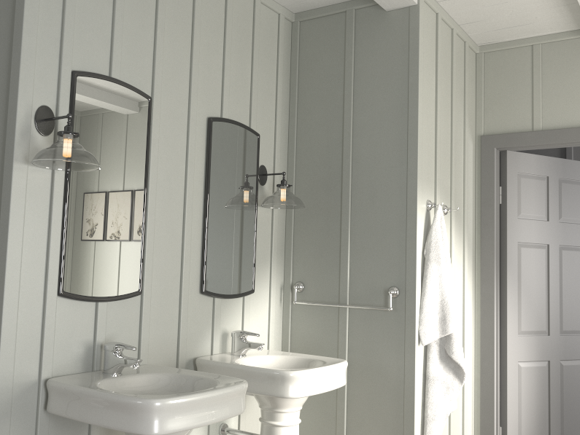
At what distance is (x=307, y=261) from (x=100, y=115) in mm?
1511

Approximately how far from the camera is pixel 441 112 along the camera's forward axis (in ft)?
11.8

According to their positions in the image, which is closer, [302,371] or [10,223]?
[10,223]

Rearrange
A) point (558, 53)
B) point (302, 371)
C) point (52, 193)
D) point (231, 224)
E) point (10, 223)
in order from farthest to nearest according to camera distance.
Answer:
point (558, 53), point (231, 224), point (302, 371), point (52, 193), point (10, 223)

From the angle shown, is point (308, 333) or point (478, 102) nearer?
point (308, 333)

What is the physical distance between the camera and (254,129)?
11.0ft

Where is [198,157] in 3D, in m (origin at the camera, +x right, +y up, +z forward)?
(-0.43, 0.28, 2.97)

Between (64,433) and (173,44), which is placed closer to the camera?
(64,433)

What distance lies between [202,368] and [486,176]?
2.22 metres

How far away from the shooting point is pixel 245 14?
332 cm

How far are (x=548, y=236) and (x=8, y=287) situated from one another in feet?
11.0

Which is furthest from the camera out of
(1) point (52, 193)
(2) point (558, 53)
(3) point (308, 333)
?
(2) point (558, 53)

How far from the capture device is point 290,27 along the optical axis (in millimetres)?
3702

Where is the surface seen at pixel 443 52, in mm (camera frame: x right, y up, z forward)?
(852, 924, 3649)

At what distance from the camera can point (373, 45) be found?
11.3 ft

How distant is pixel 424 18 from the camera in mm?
3400

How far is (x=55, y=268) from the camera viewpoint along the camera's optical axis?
2.26 meters

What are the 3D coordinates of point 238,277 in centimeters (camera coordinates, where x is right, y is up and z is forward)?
(-26, -30, 320)

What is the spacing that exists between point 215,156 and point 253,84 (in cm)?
52

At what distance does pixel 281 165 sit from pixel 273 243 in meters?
0.44

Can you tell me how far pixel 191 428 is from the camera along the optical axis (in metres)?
2.06

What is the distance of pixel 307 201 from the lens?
3572 mm

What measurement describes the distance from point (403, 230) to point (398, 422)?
94 centimetres
